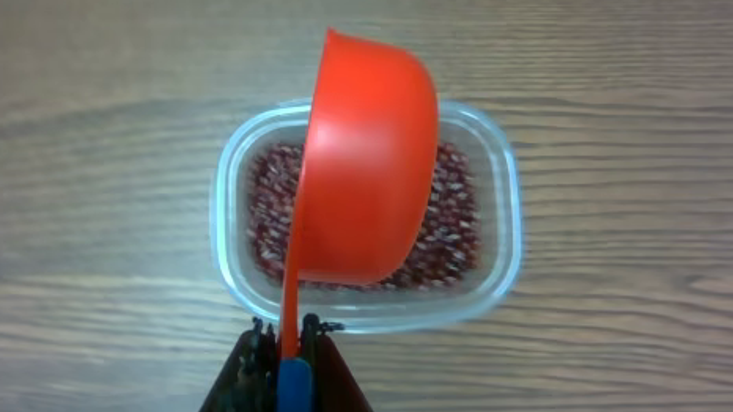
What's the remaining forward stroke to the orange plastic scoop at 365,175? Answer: ~2.3 cm
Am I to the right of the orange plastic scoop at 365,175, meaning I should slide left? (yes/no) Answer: no
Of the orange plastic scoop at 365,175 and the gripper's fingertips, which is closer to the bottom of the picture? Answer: the gripper's fingertips
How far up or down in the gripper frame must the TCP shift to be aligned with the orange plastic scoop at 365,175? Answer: up by 2.7 cm
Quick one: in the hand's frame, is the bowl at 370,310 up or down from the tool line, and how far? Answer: down by 10.4 cm
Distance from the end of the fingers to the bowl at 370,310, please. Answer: ~17.8 cm
